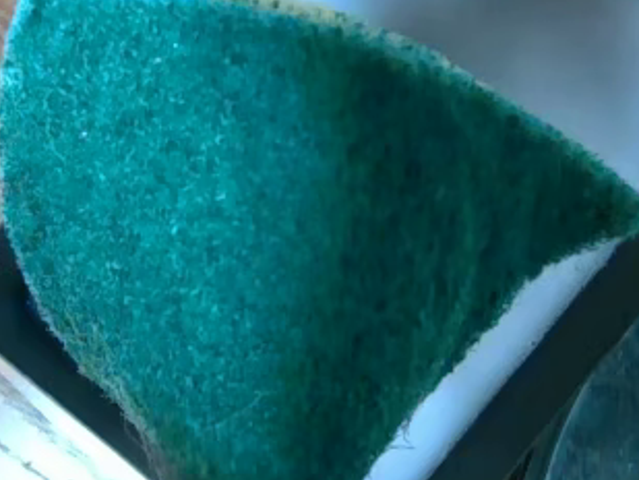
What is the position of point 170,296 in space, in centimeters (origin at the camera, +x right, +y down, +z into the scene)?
(-1.4, 0.5, 6.0)

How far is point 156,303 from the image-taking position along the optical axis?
2.38 inches

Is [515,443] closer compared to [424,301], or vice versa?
[424,301]

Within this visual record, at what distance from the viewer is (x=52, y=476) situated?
0.844ft

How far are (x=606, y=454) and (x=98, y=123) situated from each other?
0.865 feet

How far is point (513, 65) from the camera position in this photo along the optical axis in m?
0.272

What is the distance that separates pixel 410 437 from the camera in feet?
0.864

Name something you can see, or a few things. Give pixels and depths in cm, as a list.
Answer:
- green sponge (274, 251): 5.9 cm

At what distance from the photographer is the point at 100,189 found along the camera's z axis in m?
0.060

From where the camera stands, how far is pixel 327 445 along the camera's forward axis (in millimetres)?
60

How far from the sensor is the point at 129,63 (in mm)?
59

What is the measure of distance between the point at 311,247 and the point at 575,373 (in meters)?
0.205

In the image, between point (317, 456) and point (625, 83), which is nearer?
point (317, 456)

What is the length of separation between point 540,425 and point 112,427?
147 millimetres

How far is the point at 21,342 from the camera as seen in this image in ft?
0.746

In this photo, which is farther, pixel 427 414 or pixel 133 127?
pixel 427 414

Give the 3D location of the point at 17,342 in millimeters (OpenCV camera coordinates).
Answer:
(-106, 36, 225)

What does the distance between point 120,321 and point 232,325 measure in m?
0.011
